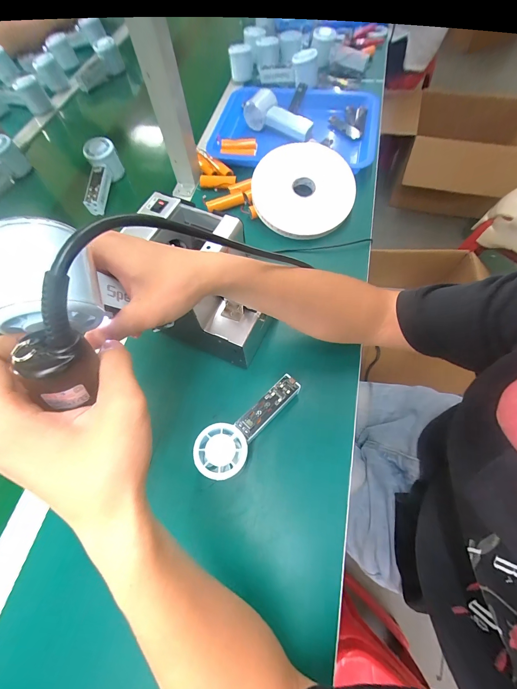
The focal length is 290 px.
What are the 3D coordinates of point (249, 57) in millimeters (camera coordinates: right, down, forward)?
(-23, -740, 737)

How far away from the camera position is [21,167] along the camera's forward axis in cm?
62.1

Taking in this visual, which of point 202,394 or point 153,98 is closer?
point 202,394

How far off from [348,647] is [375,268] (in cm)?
99.9

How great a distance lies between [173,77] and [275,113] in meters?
0.23

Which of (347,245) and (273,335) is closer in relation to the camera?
(273,335)

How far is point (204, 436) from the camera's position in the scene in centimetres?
31.5

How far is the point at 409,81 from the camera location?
4.527 feet

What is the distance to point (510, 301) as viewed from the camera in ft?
0.84

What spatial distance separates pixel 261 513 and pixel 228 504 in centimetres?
4.0

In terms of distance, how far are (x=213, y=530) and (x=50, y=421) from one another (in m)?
0.24

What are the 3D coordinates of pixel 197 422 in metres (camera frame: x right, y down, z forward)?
(-0.079, 0.102, 0.373)

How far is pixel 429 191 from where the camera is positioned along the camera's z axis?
4.651ft

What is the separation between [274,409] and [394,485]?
0.28 metres

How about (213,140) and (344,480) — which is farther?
(213,140)

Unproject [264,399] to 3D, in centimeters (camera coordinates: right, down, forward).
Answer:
(0.7, 6.7, 34.9)

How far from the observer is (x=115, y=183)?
60.6 centimetres

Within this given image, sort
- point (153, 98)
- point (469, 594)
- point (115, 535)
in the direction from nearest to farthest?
point (115, 535) < point (469, 594) < point (153, 98)

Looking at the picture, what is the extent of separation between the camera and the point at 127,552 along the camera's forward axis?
0.17 metres

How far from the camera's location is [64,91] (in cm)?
77.5

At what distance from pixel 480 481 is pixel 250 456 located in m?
0.23

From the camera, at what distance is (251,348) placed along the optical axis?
0.40 meters

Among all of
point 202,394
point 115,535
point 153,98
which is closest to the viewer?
point 115,535
